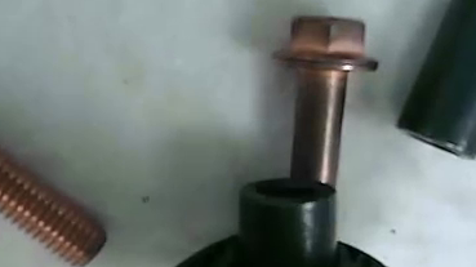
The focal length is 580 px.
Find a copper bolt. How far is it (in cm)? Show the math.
Pixel: (323, 97)
Edges: (290, 163), (340, 18)
Span in the image = sqrt((340 - 290)^2 + (163 - 18)^2) = 153 px
Actual span ≈ 3.2 cm
Depth = focal length * actual span / span in the image = 580 * 3.2 / 153 = 12.1 cm
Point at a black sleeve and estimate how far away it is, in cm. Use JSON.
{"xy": [288, 225], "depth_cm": 10.7}
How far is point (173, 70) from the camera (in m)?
0.116
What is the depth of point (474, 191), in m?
0.138
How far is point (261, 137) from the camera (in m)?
0.123
